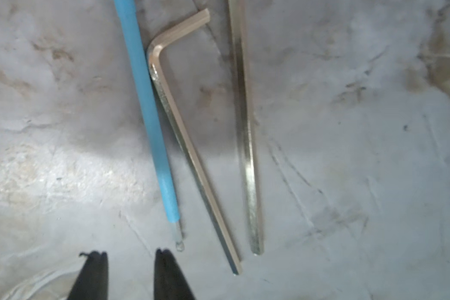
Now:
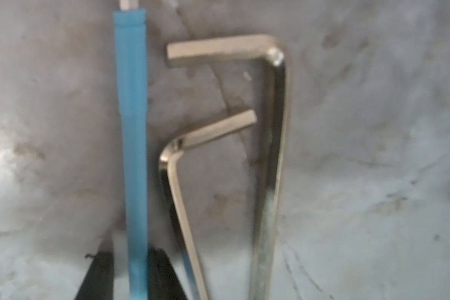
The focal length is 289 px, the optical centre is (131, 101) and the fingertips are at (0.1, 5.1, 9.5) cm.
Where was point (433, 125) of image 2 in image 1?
[370, 19]
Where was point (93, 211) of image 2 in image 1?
[110, 105]
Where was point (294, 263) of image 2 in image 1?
[278, 155]
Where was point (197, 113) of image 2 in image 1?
[178, 18]
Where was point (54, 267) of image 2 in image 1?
[84, 156]
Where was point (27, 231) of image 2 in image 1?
[64, 124]
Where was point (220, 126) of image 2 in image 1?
[188, 21]
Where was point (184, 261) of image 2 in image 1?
[182, 148]
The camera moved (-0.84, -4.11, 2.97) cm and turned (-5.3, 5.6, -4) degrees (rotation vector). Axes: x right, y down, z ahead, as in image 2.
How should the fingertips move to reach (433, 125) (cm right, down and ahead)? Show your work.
Same point in image 1: (370, 19)
Lens distortion: small
With the camera's turn undone = (370, 19) rotated by (5.3, -5.6, 4) degrees = (337, 12)
Shift in y = 12 − 125 = -113 px
Pixels from centre = 12 − 101 = -89 px
Depth = (focal length × move down − pixels from centre × move ahead) / shift = (289 × (-4.11) − (-89) × 2.97) / (-113) = (-1187.79 − (-264.33)) / (-113) = -923.46 / (-113) = 8.2 cm
Right of the camera = (x − centre x) × depth / focal length = (433 − 131) × 8.2 / 289 = 8.6 cm
Down from the camera = (y − centre y) × depth / focal length = (125 − 101) × 8.2 / 289 = 0.7 cm
Offset = (right, down, depth) − fingertips = (8.6, 0.7, 8.2) − (0.1, 5.1, 9.5) = (8.5, -4.4, -1.3) cm
Is that point where the fingertips would close? no
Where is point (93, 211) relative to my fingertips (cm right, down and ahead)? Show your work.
Same point in image 1: (110, 105)
Lens distortion: small
With the camera's turn undone = (110, 105) rotated by (5.3, -5.6, 4) degrees = (82, 76)
Shift in y = 76 − 211 = -135 px
Pixels from centre = 76 − 101 = -25 px
Depth = (focal length × move down − pixels from centre × move ahead) / shift = (289 × (-4.11) − (-25) × 2.97) / (-135) = (-1187.79 − (-74.25)) / (-135) = -1113.54 / (-135) = 8.2 cm
Right of the camera ≈ -1.1 cm
Down from the camera ≈ 3.0 cm
Offset = (right, down, depth) − fingertips = (-1.1, 3.0, 8.2) − (0.1, 5.1, 9.5) = (-1.2, -2.1, -1.3) cm
Is that point where the fingertips would close? no
